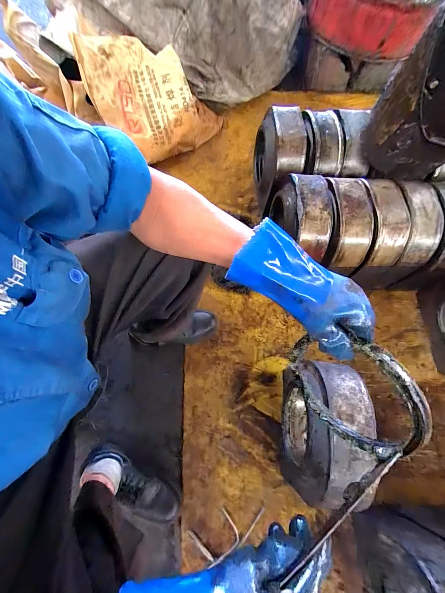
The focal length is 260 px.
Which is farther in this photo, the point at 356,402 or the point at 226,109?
the point at 226,109

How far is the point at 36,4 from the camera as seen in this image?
1.183m

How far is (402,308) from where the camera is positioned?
3.001 feet

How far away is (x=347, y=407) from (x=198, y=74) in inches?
47.30

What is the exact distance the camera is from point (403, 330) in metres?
0.895

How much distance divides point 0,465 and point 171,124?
102.6 centimetres

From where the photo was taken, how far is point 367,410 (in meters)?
0.504

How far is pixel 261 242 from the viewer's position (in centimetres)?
30.2

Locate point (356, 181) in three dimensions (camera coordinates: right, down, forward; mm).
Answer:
(373, -319, 714)

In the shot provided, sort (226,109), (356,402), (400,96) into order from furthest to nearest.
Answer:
(226,109) → (400,96) → (356,402)

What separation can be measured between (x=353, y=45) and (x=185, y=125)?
29.45 inches

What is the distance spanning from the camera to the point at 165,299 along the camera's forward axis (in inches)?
19.29

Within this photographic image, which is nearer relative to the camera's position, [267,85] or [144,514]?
[144,514]

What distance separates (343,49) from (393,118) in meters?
0.676

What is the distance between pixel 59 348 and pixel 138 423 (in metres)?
0.522

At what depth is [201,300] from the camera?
0.876 meters

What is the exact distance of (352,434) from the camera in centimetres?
41.1

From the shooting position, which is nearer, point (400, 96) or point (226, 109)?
point (400, 96)

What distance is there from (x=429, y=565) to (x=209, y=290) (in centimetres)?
78.6

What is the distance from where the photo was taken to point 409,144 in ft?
2.146

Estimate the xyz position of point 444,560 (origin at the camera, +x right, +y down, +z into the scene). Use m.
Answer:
(0.411, 0.490, 0.477)

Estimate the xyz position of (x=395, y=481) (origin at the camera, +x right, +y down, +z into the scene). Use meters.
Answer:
(0.478, 0.511, 0.711)

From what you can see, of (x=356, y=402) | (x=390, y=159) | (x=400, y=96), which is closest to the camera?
(x=356, y=402)
